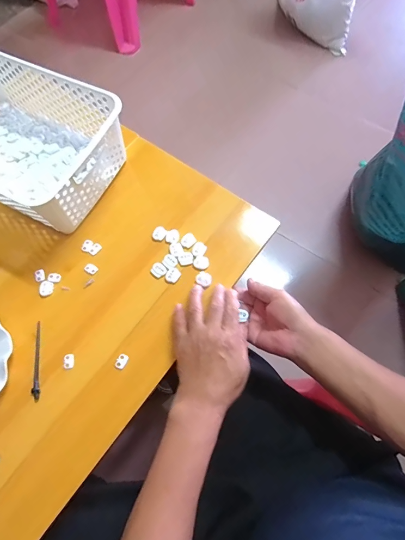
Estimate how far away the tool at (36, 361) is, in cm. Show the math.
Edge pixels: (37, 322), (36, 401)
Physical size across the line of sight: about 10.8 cm
Size in pixels = sqrt((37 - 36)^2 + (401 - 322)^2) = 79 px
Focal length: about 330 px
Depth = focal length * physical size / size in pixels = 330 * 10.8 / 79 = 45.1 cm
